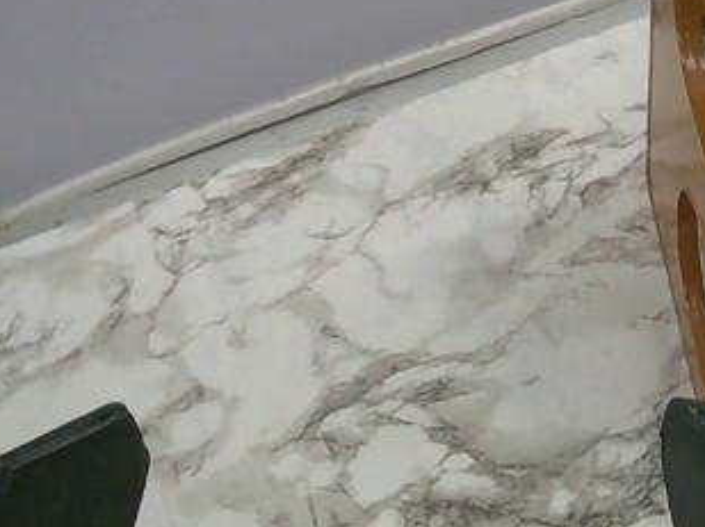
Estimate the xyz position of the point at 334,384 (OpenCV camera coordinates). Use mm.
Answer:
(-10, 73, 537)

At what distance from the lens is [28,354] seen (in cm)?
61.1

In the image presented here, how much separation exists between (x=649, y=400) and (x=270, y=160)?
31.0 centimetres

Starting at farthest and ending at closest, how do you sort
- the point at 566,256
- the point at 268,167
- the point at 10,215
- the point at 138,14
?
1. the point at 10,215
2. the point at 268,167
3. the point at 138,14
4. the point at 566,256

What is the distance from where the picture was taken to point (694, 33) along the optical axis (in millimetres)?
368

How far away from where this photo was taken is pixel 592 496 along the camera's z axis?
0.461m

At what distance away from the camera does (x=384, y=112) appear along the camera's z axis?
63.4 centimetres

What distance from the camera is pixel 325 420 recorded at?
527mm

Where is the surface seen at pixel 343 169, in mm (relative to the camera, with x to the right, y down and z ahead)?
(-5, -63, 617)

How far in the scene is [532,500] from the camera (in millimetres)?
469

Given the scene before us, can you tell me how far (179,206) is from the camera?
64.1 cm

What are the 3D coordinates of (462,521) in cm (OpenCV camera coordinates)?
(5.9, 13.9, 47.5)

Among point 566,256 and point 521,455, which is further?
point 566,256

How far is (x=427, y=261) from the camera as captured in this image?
0.562 meters

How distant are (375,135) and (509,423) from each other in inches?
9.12

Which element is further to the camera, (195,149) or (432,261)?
(195,149)

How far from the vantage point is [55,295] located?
24.82 inches

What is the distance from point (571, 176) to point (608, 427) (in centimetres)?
17.0

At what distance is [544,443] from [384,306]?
0.133 metres

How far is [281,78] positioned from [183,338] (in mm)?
202

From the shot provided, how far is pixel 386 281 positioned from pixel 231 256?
0.111 metres

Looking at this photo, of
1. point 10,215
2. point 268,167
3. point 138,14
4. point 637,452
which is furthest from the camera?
point 10,215

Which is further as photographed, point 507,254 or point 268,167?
point 268,167
